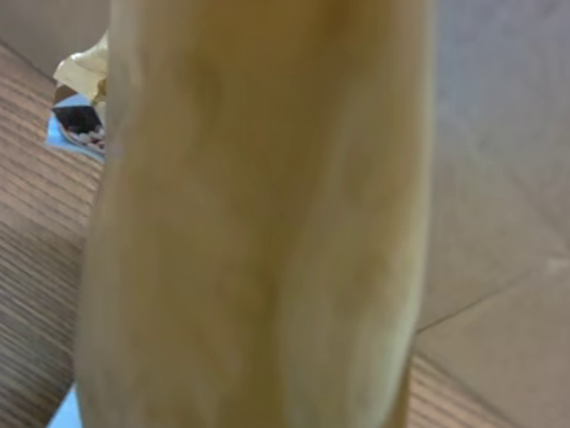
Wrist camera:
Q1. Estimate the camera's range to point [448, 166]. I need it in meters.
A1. Approximately 0.234 m.

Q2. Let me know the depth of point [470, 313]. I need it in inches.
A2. Approximately 11.3 in.

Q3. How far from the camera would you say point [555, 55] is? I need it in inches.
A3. Approximately 7.4 in.

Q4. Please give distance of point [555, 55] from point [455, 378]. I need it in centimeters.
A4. Approximately 21.1 cm.

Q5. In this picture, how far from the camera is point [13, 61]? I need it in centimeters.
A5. Approximately 28.6 cm.

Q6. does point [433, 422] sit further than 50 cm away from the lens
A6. No.

